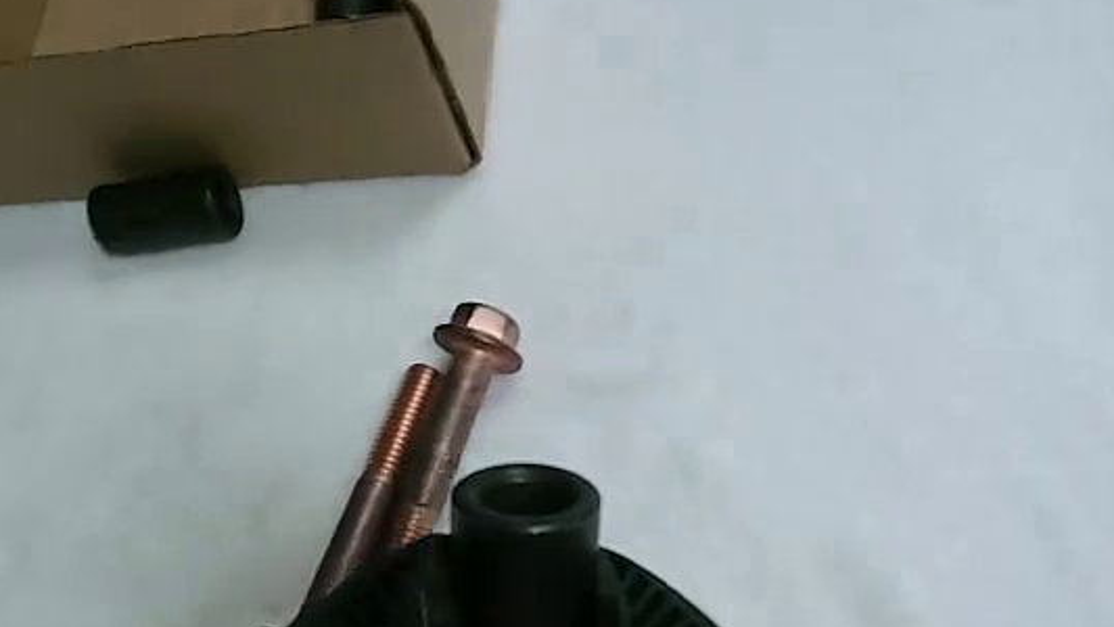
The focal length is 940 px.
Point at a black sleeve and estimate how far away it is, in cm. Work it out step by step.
Location: (525, 561)
Edges: (459, 615), (597, 617)
Span in pixels = sqrt((597 - 459)^2 + (617 - 615)^2) = 138 px
True span: about 1.9 cm
Depth = focal length * true span / span in pixels = 940 * 1.9 / 138 = 12.9 cm
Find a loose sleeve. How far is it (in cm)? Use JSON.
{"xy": [168, 212], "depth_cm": 23.8}
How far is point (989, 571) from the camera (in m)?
0.179
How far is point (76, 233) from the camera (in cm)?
25.8
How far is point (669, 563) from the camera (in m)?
0.191
